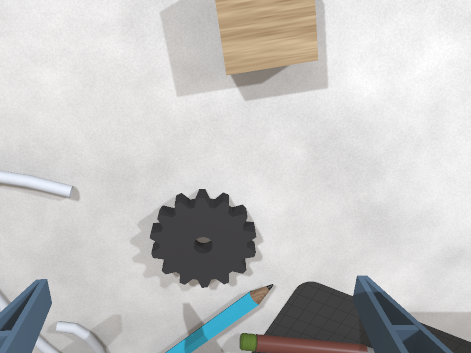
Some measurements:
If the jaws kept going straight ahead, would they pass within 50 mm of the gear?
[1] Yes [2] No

[1]

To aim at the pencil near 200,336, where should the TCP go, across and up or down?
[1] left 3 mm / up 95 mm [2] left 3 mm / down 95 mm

[2]

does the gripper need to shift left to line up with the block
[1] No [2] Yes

[1]

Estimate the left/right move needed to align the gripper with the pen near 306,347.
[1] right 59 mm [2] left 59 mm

[1]

